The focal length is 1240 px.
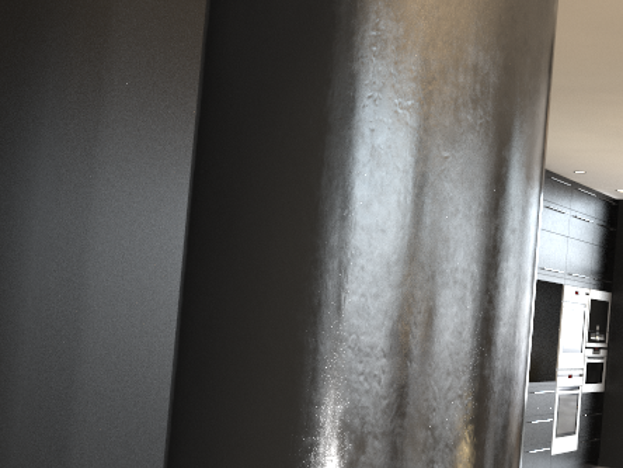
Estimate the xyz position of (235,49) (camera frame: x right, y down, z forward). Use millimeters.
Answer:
(-110, -264, 1792)

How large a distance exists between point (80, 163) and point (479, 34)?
618 millimetres

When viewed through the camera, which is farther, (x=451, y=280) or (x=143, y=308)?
(x=143, y=308)

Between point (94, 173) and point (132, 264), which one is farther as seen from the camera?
point (132, 264)

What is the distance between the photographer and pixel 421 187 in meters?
1.69

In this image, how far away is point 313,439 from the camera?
5.47 feet

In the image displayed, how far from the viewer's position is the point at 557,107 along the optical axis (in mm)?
7036

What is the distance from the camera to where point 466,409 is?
67.6 inches

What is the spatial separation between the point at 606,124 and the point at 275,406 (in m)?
6.12

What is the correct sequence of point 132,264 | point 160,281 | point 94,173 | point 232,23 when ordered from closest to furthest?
point 232,23 < point 94,173 < point 132,264 < point 160,281

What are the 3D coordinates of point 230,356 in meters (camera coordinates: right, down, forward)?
(-0.11, 0.17, 1.73)

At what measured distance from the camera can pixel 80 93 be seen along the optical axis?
1836mm

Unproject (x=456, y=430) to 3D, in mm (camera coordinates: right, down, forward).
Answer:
(201, 272, 1706)

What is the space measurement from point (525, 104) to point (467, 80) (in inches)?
4.7

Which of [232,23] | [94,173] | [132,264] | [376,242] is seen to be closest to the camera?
[376,242]

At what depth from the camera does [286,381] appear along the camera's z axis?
1685 mm

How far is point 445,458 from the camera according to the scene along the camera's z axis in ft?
5.56

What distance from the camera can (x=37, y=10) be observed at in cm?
164

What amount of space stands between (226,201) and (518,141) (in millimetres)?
429

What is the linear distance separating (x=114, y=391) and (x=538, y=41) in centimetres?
92

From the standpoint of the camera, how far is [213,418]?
1745 millimetres

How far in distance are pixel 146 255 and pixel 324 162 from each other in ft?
2.20

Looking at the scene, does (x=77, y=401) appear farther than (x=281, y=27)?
Yes
